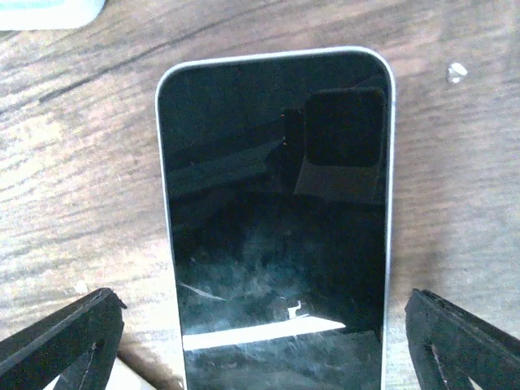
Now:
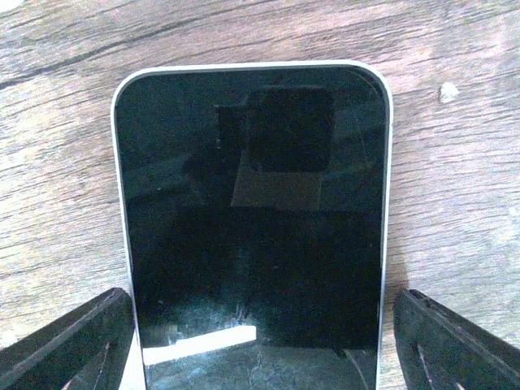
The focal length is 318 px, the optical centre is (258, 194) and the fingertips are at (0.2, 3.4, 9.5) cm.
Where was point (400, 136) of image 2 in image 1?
[409, 114]
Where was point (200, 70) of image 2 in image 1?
[226, 62]
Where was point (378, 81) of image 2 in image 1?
[380, 63]
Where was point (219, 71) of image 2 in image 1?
[243, 62]
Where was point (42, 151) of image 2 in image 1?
[106, 134]
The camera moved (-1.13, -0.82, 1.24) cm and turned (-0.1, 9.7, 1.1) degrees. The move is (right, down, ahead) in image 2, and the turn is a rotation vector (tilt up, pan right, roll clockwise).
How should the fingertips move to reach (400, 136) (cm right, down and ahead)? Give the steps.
Match in image 1: (409, 114)
Lens distortion: small
With the camera's turn undone = (409, 114) rotated by (0.1, -9.7, -1.1) degrees = (346, 116)
Disparity in x = 346 - 400 = -54 px
Pixels from centre = 346 - 258 = 88 px
Depth = (focal length * move right - pixels from centre * move ahead) / disparity = (318 * (-1.13) - 88 * 1.24) / (-54) = (-359.34 - 109.12) / (-54) = -468.46 / (-54) = 8.7 cm
Right of the camera = (x - centre x) * depth / focal length = (400 - 258) * 8.7 / 318 = 3.9 cm
Down from the camera = (y - centre y) * depth / focal length = (136 - 194) * 8.7 / 318 = -1.6 cm
Offset = (right, down, depth) - fingertips = (3.9, -1.6, 8.7) - (0.2, 3.4, 9.5) = (3.7, -5.0, -0.8) cm
Would the fingertips close on that exact spot? no
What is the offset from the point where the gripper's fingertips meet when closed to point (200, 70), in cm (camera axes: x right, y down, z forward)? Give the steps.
Match in image 1: (226, 62)
Lens distortion: small
With the camera's turn undone = (226, 62) rotated by (0.1, -9.7, -1.1) degrees = (167, 58)
Disparity in x = 167 - 200 = -33 px
Pixels from centre = 167 - 258 = -91 px
Depth = (focal length * move right - pixels from centre * move ahead) / disparity = (318 * (-1.13) - (-91) * 1.24) / (-33) = (-359.34 - (-112.84)) / (-33) = -246.5 / (-33) = 7.5 cm
Right of the camera = (x - centre x) * depth / focal length = (200 - 258) * 7.5 / 318 = -1.4 cm
Down from the camera = (y - centre y) * depth / focal length = (70 - 194) * 7.5 / 318 = -2.9 cm
Offset = (right, down, depth) - fingertips = (-1.4, -2.9, 7.5) - (0.2, 3.4, 9.5) = (-1.6, -6.3, -2.0) cm
Would the fingertips close on that exact spot? no
